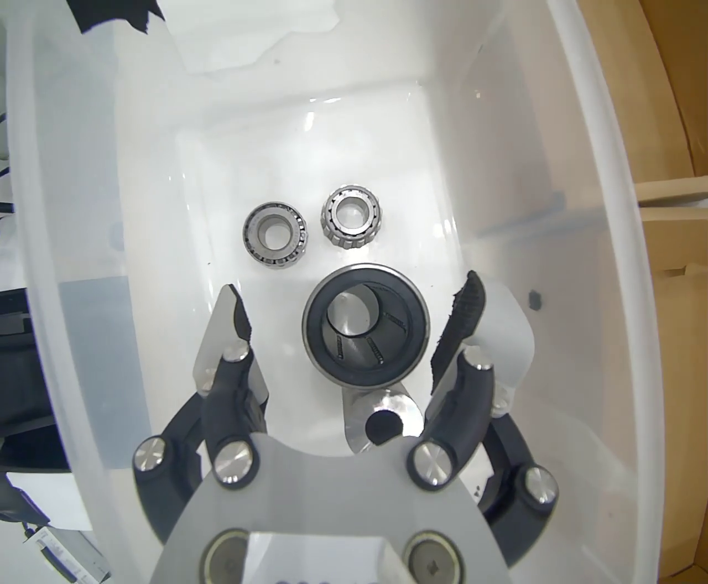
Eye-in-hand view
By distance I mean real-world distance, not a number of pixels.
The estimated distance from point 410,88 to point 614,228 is 15 cm.
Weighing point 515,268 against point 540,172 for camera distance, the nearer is point 540,172.
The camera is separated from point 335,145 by 17 cm.
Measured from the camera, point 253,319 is 17 cm away.
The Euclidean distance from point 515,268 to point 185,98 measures 21 cm.
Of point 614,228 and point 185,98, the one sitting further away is point 185,98.
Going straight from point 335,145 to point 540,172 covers 12 cm.
